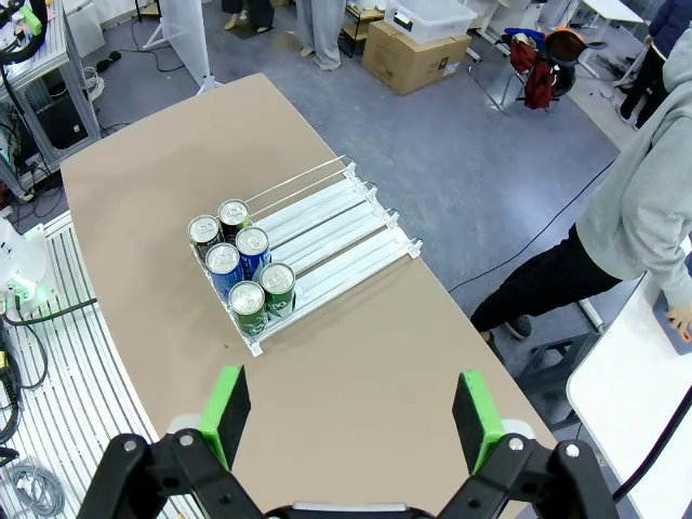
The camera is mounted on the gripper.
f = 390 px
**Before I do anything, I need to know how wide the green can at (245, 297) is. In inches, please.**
1.9

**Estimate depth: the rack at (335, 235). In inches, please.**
30.1

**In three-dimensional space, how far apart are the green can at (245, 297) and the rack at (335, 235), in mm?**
274

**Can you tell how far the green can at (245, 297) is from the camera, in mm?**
545

